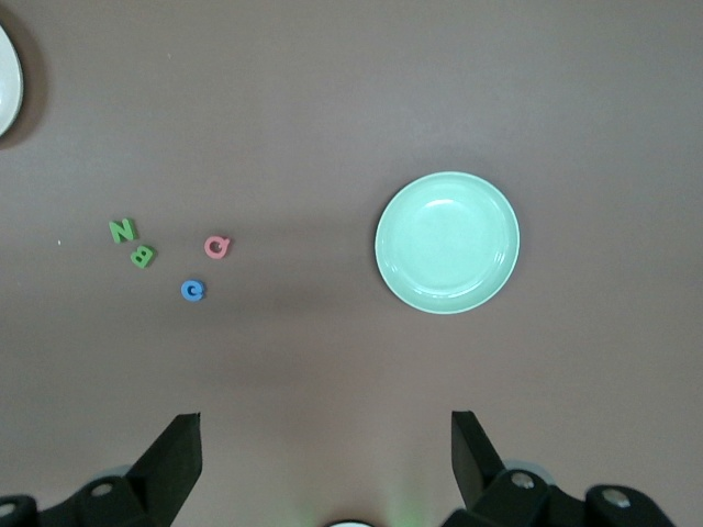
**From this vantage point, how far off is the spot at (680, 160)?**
0.577 m

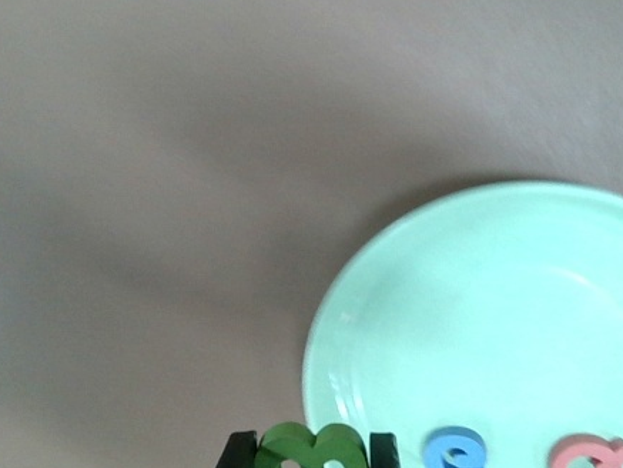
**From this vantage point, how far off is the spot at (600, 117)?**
0.228 m

